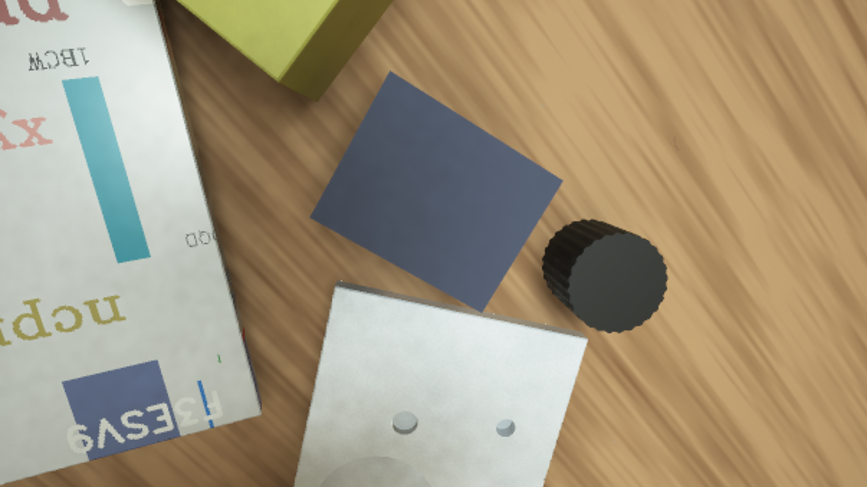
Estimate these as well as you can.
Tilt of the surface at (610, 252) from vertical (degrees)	90 degrees
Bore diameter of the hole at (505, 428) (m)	0.007 metres
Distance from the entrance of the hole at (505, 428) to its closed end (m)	0.006 metres
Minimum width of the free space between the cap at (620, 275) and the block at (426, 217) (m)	0.017 metres
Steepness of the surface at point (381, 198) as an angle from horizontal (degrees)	0 degrees
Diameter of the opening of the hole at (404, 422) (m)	0.009 metres
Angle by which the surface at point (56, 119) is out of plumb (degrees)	78 degrees
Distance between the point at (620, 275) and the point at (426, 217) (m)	0.060 metres
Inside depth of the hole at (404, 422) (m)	0.004 metres
